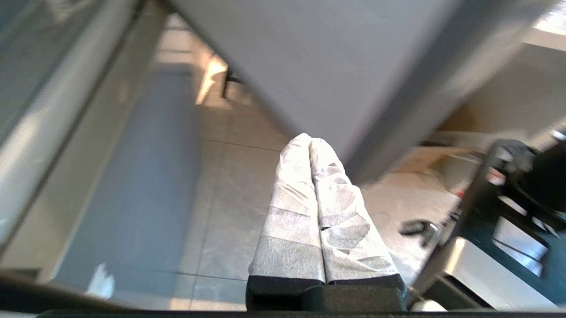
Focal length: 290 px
Question: What's the camera's distance to the surface at x=86, y=56?
A) 37.0 cm B) 16.9 cm C) 80.9 cm
Answer: A)

Question: dist the surface at x=78, y=32 to the surface at x=86, y=56?
A) 2.8 cm B) 4.9 cm
Answer: A)

Question: Quick check: how far is the surface at x=87, y=24 from the surface at x=108, y=17?
A) 23.4 cm B) 3.2 cm C) 12.0 cm D) 6.2 cm
Answer: D)

Question: Say which is nearer to the lens: the surface at x=108, y=17 or the surface at x=78, y=32.
A) the surface at x=78, y=32 B) the surface at x=108, y=17
Answer: A)

Question: The surface at x=87, y=24 is how far from the camera?
A) 82.0 cm B) 37.7 cm
Answer: B)

